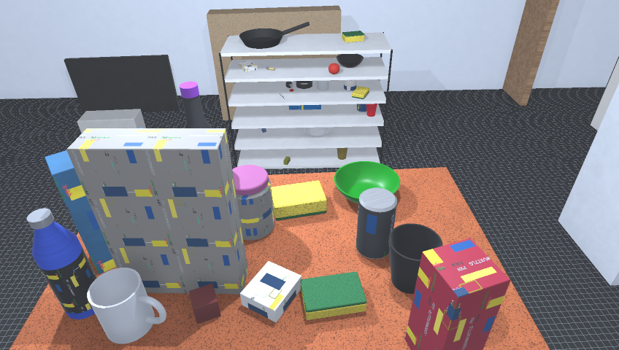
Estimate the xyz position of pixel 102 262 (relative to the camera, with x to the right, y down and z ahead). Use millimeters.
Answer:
(-371, 156, 737)

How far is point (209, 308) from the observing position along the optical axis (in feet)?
2.125

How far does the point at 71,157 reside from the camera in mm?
548

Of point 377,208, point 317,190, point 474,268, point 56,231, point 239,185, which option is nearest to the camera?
point 474,268

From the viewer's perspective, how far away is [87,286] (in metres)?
0.649

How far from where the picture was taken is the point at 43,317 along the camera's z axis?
67.3 cm

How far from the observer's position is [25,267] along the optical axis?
1.938m

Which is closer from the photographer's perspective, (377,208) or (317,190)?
(377,208)

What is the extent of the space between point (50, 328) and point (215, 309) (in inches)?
10.48

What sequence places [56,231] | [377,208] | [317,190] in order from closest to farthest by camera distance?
[56,231] < [377,208] < [317,190]

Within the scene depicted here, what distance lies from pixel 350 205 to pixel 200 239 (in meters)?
0.366

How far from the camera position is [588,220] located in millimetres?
1897

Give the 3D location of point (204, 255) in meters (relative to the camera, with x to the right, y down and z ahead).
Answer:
(-0.165, 0.127, 0.650)

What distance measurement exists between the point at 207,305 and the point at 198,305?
1.4 centimetres

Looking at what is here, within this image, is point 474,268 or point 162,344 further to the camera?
point 162,344

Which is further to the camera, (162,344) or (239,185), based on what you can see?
(239,185)

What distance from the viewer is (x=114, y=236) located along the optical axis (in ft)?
2.072

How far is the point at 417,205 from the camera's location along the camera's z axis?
884mm

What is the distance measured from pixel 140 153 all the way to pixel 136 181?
0.050 meters

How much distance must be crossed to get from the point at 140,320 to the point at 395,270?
16.03 inches

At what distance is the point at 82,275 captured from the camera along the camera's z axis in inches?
25.00

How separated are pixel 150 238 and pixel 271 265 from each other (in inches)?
8.08

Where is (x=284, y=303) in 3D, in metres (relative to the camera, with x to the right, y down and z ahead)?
(-0.041, 0.207, 0.662)
